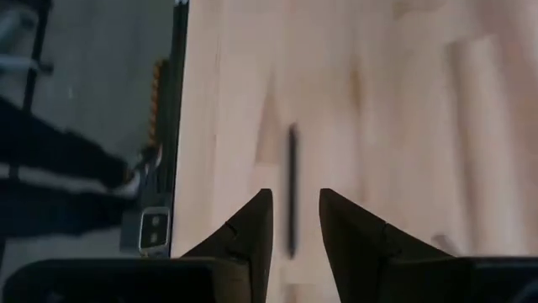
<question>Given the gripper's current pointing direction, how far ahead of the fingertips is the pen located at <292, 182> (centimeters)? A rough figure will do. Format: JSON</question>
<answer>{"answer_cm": 18}</answer>
